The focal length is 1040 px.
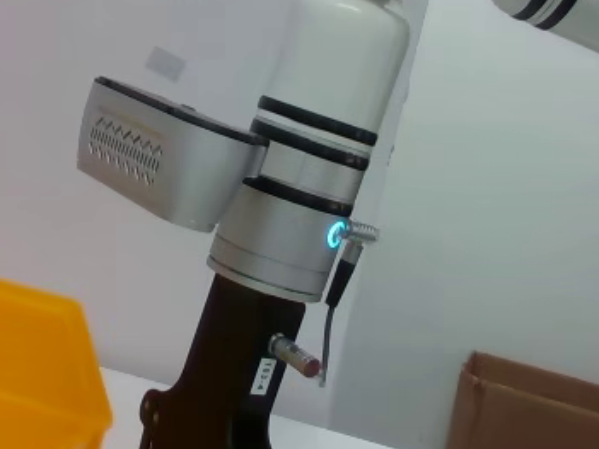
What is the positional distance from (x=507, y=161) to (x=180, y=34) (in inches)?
77.12

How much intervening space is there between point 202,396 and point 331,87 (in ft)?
0.531

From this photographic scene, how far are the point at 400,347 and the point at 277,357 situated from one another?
2.324 metres

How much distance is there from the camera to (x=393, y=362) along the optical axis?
9.195 ft

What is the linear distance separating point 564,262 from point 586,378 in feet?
1.053

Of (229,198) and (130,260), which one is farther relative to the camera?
(130,260)

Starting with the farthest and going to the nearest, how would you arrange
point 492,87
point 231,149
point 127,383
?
point 492,87 → point 127,383 → point 231,149

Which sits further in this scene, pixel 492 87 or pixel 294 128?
pixel 492 87

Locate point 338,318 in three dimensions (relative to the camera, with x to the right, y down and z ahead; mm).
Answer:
(33, 79, 878)

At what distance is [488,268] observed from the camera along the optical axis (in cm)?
275.0

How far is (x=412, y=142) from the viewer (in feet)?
8.912

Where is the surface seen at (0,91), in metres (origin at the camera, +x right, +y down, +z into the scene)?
(-0.248, -0.111, 0.871)

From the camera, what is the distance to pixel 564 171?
2.702 meters

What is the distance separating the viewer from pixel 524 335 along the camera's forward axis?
2.774 m

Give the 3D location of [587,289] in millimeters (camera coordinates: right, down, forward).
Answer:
(763, 172, 2747)

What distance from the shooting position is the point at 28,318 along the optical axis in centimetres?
57.5

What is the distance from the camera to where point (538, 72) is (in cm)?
266.3

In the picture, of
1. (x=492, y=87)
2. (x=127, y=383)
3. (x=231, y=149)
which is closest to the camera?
(x=231, y=149)

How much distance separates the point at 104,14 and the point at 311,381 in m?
0.352

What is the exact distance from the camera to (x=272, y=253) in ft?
1.613

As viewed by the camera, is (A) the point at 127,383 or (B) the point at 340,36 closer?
(B) the point at 340,36

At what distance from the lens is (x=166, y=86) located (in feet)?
2.824

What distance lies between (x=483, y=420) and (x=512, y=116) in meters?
0.785
